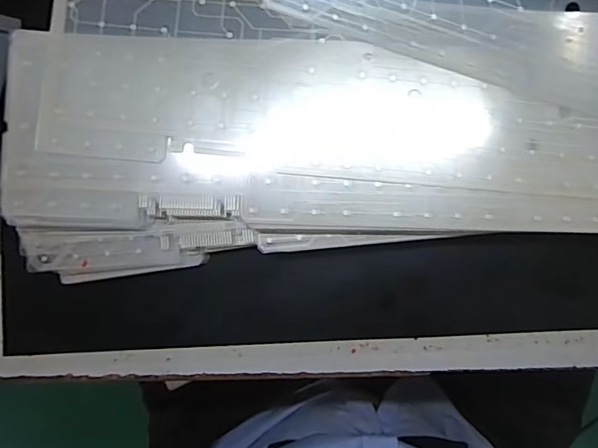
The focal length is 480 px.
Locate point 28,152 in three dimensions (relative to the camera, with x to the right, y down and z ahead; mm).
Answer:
(-155, -42, 316)

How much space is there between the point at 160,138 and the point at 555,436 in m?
0.538

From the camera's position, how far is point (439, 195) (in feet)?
0.915

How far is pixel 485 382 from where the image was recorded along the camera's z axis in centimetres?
51.2

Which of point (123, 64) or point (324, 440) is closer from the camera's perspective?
point (123, 64)

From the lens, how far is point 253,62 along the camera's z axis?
298 mm

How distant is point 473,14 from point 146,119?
0.205 metres

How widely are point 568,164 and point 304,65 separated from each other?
173 millimetres

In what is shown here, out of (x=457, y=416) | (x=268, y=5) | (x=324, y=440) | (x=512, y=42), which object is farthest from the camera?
(x=457, y=416)

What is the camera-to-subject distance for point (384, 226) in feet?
0.938

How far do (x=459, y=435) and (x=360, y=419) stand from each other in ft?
0.381

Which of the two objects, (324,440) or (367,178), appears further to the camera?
(324,440)

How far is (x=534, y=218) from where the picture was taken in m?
0.272

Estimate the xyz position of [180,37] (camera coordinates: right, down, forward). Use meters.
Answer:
(-0.069, -0.115, 0.310)

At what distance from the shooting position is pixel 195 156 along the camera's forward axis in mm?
305

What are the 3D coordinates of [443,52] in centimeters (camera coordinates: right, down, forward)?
(8.8, -10.4, 27.7)

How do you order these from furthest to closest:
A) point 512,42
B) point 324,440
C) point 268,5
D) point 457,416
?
point 457,416, point 324,440, point 268,5, point 512,42

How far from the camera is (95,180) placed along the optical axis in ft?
1.021

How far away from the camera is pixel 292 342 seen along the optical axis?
328 millimetres

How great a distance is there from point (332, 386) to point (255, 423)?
0.085 m

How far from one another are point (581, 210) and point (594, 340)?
97 millimetres

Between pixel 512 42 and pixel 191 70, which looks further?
pixel 191 70

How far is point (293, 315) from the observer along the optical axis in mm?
328
